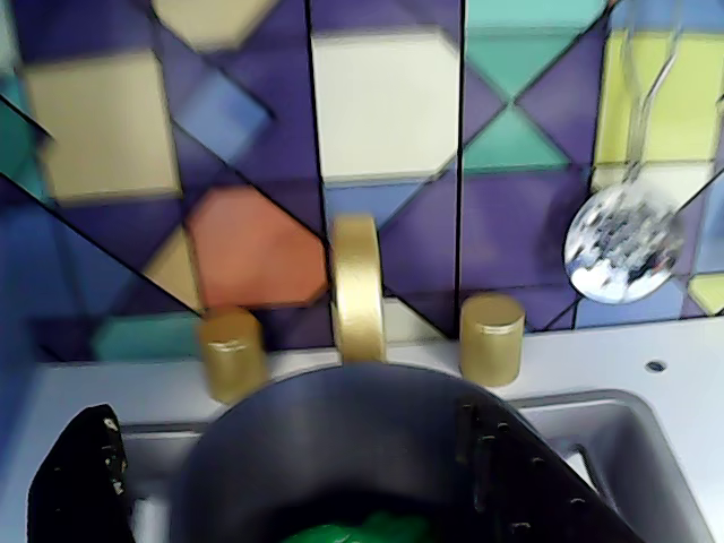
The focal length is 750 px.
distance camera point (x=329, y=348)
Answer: Roughly 0.319 m from the viewpoint.
